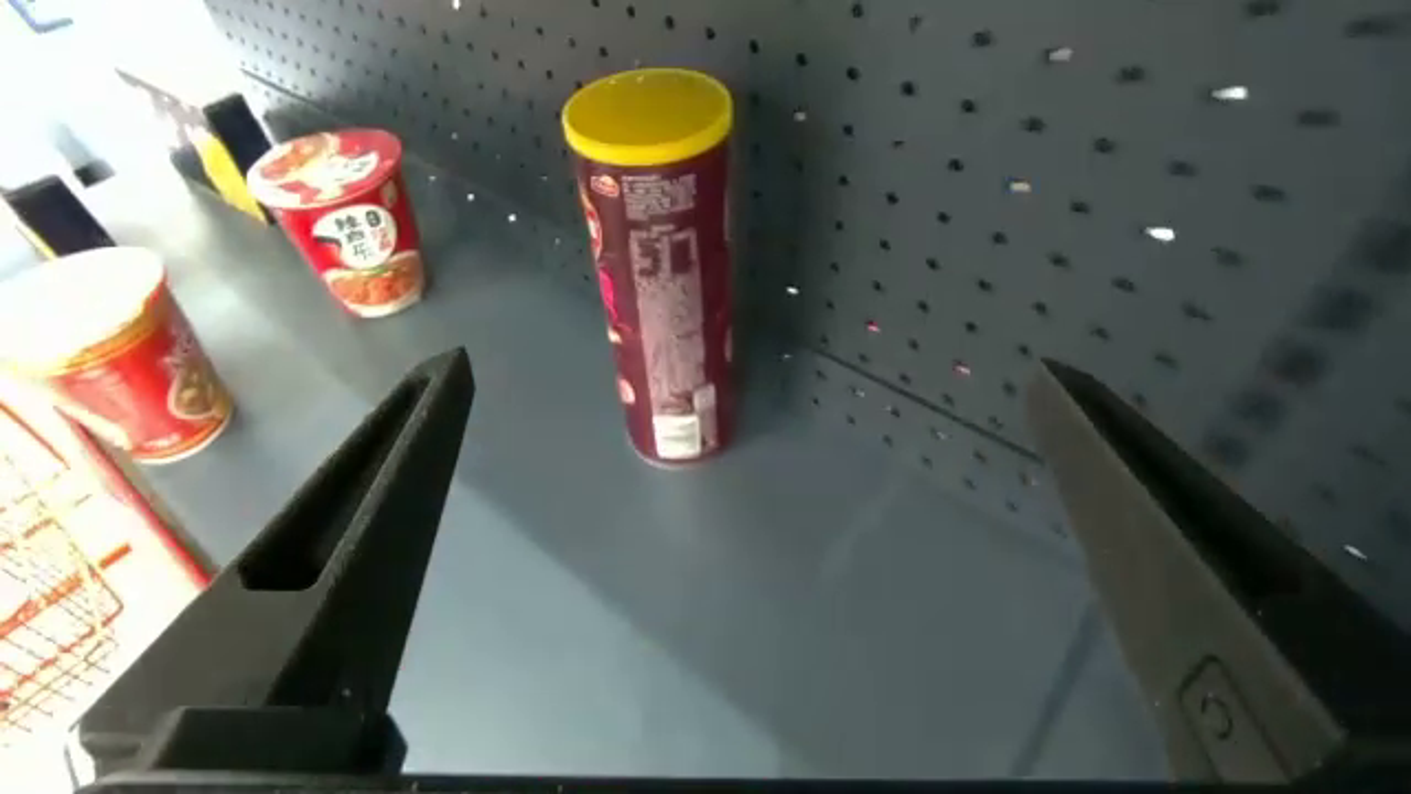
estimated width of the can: 0.07 m
